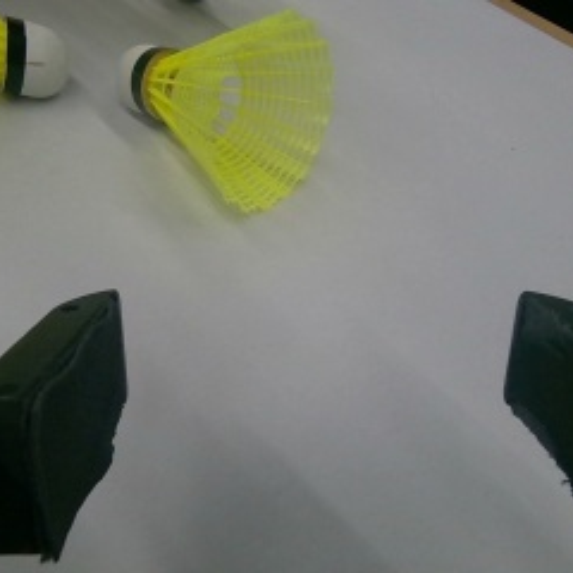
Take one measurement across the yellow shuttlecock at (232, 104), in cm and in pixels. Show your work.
Actual size ≈ 5.9 cm
Opposite edges: (217, 37), (256, 207)
Size in the image = √((256 - 217)² + (207 - 37)²) = 174 px
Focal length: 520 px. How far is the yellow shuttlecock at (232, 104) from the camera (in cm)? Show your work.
Depth = focal length · actual size / size in the image = 520 · 5.9 / 174 = 17.6 cm
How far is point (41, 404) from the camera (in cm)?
6.2
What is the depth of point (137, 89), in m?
0.193
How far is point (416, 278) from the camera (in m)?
0.186
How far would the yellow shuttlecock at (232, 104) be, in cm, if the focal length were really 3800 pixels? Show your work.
Depth = focal length · actual size / size in the image = 3800 · 5.9 / 174 = 128.9 cm
